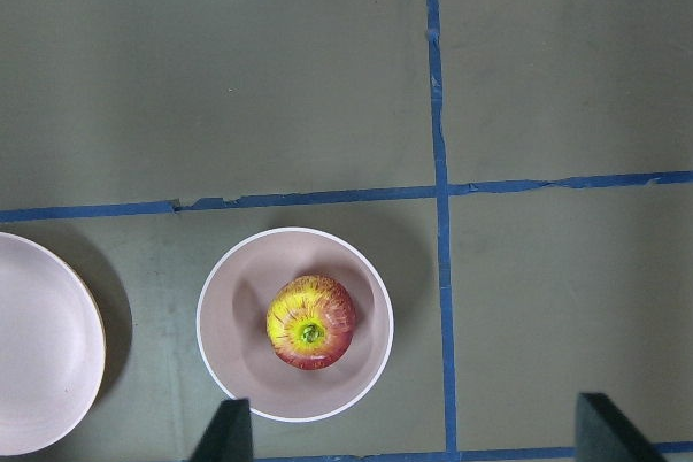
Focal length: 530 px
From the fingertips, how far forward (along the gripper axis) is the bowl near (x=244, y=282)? Approximately 29.0 cm
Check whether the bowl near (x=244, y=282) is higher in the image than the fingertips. Yes
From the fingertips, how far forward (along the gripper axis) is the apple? Approximately 24.3 cm
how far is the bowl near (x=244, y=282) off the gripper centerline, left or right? Left: 12.0 cm
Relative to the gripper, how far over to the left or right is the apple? Left: 5.8 cm
